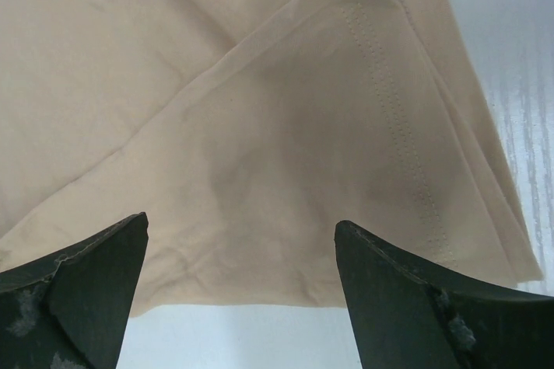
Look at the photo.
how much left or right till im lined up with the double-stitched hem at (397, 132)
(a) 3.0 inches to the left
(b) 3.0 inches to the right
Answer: (b) 3.0 inches to the right
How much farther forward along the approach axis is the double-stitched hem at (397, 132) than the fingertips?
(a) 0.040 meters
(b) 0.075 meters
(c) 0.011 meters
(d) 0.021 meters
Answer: (a) 0.040 meters
